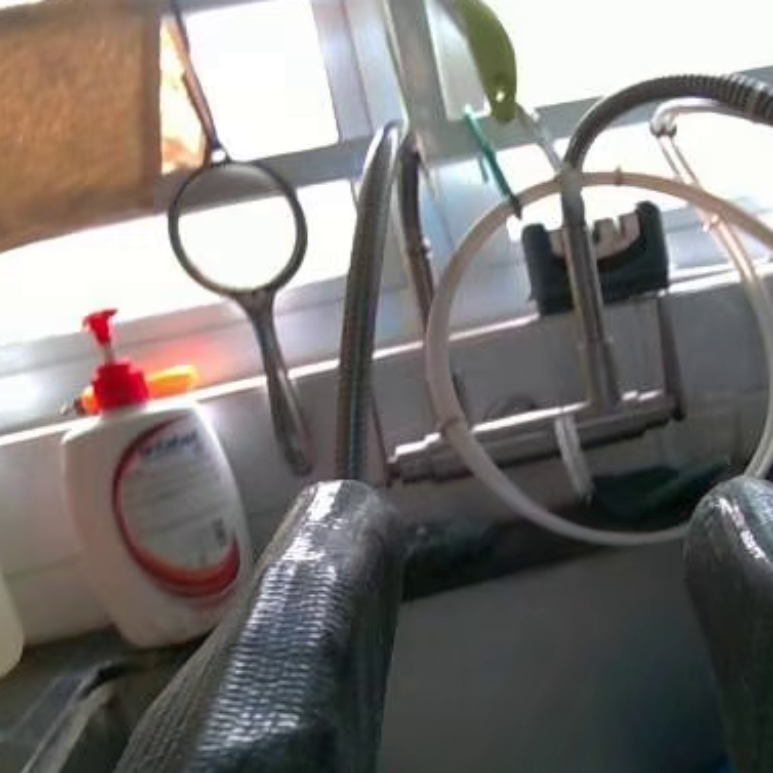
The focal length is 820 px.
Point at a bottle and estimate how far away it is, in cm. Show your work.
Pixel: (156, 509)
Edge pixels: (68, 494), (223, 457)
Span in the image = √((223 - 68)² + (494 - 457)²) = 159 px
Real span ≈ 8.6 cm
Distance from the camera = focal length · real span / span in the image = 820 · 8.6 / 159 = 44.4 cm
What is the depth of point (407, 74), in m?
0.472
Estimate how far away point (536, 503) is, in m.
0.478
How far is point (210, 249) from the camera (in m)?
0.501
